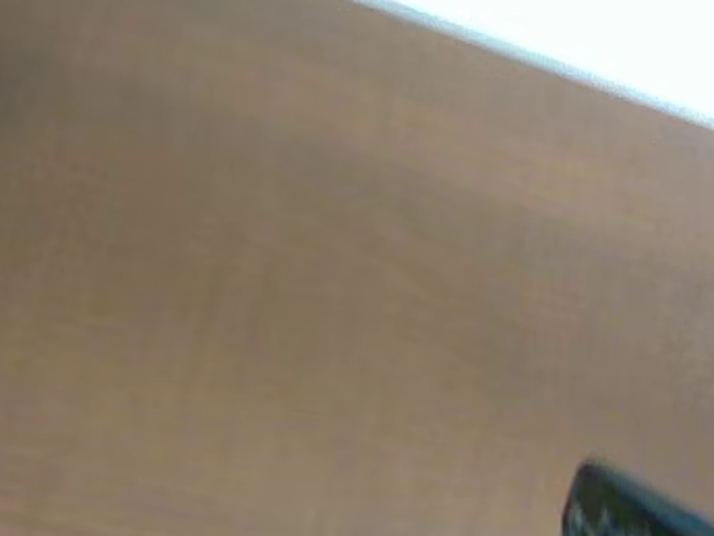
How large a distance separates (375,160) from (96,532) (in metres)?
0.26

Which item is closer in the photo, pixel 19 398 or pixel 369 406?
pixel 19 398

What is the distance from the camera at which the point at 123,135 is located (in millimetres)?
369

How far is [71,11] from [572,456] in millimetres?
390

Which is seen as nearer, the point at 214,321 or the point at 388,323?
the point at 214,321

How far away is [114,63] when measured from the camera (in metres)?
0.39

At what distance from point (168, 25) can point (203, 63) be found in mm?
35

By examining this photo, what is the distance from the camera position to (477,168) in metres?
0.45

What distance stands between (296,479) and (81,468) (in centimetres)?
10.3

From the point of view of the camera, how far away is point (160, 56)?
398 millimetres

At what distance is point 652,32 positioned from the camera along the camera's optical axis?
1.738ft

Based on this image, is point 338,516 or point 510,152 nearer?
point 338,516

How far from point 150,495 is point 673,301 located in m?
0.34

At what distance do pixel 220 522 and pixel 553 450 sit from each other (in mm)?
186

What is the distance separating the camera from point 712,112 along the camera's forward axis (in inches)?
21.26

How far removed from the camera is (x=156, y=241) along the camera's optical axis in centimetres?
35.2

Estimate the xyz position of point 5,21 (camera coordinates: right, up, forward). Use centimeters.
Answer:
(-20.9, 14.7, 37.1)

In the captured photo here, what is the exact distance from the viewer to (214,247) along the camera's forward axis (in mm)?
362

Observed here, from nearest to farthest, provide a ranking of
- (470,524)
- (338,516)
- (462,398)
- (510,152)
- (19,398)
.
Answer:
(19,398)
(338,516)
(470,524)
(462,398)
(510,152)

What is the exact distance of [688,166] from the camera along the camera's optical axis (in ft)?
1.66

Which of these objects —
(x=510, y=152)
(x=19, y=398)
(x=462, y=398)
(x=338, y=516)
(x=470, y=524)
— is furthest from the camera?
(x=510, y=152)

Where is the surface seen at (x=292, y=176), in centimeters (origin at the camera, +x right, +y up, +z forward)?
(-3.9, 5.4, 39.7)

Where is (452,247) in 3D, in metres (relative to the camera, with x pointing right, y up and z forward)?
(0.055, 0.013, 0.415)
